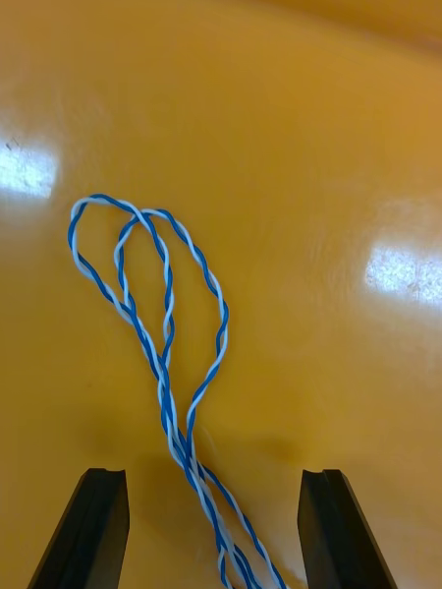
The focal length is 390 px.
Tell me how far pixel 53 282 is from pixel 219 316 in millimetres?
49

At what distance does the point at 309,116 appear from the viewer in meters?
0.109

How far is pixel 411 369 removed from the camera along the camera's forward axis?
115 mm

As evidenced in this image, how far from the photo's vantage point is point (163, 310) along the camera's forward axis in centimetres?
11.3

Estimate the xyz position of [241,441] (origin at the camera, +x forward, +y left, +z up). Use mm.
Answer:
(116, -6, -44)

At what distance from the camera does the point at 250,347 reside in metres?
0.114

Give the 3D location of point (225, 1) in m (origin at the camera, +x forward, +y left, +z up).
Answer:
(0.107, -0.001, 0.082)

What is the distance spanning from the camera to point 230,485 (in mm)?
117

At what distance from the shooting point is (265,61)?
4.25 inches

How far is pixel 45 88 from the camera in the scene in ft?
0.354

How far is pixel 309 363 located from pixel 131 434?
0.057 metres

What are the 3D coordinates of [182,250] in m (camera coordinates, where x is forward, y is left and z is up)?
(0.111, 0.011, 0.013)

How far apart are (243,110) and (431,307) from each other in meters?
0.079

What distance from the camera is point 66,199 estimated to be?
0.110 m

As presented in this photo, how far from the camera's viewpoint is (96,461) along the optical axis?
0.381 ft

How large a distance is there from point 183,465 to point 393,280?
0.082 m

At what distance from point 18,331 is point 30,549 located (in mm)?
68

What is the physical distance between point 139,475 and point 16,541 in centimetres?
4.4
